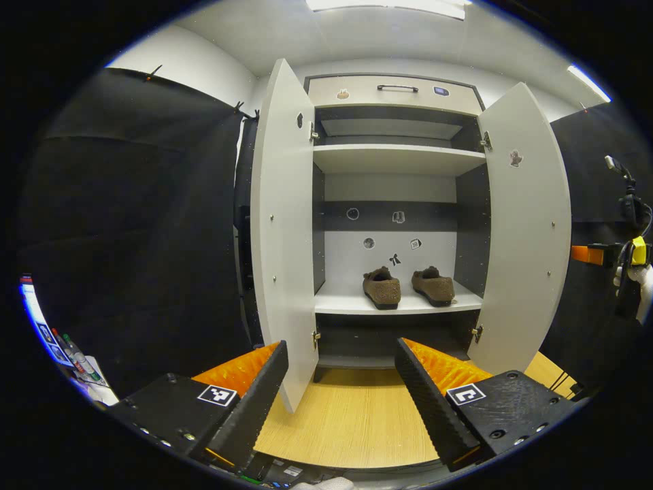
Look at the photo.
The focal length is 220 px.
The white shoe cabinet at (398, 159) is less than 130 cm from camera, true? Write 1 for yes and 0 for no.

1

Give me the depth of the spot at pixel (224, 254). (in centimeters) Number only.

101.8

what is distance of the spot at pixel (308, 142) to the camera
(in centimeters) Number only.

44.6

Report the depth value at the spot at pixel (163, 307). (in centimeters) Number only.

68.2

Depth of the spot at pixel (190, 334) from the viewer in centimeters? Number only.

78.9

